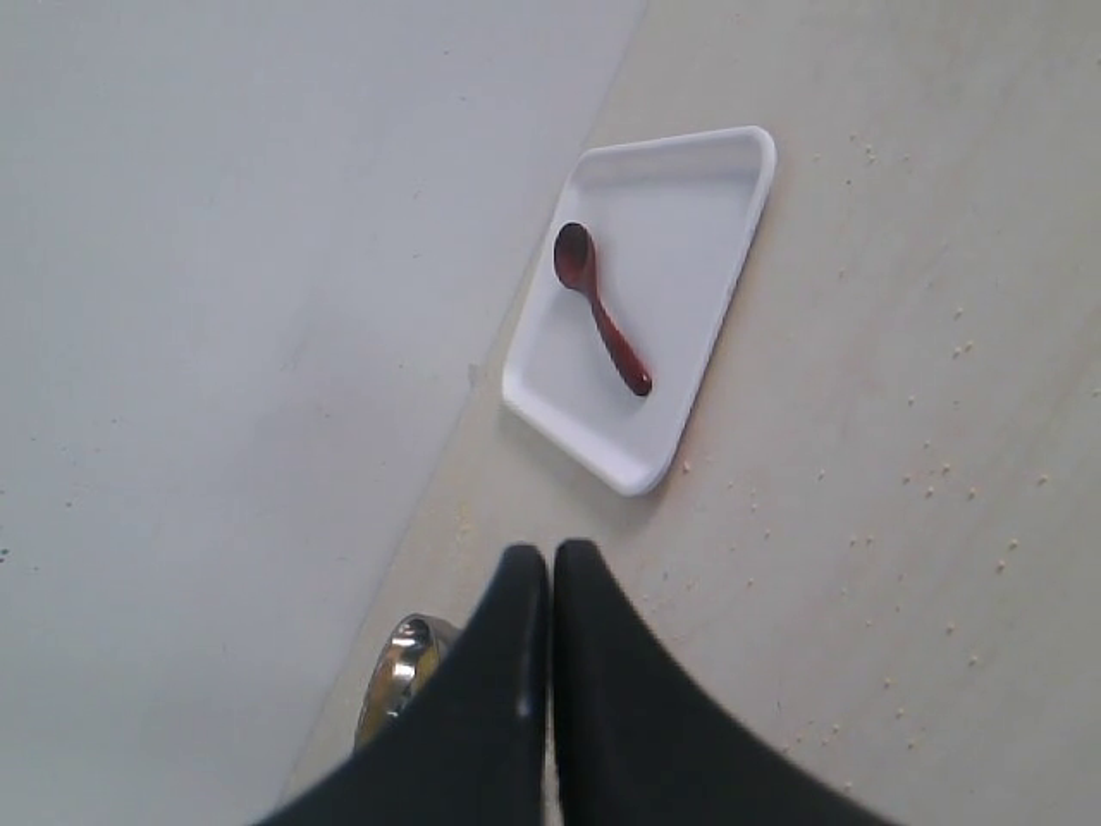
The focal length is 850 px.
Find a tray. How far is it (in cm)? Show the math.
Location: (688, 207)
Edge pixels: (571, 456), (685, 137)
Size in pixels = sqrt((685 - 571)**2 + (456 - 137)**2) = 339 px
Physical size ~ 19.9 cm
Distance from the camera = focal length * physical size / size in pixels = 850 * 19.9 / 339 = 49.9 cm
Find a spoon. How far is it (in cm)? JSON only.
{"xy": [601, 308], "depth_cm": 53.2}
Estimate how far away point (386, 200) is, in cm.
64.2
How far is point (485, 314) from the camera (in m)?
0.71
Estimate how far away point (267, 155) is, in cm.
60.6
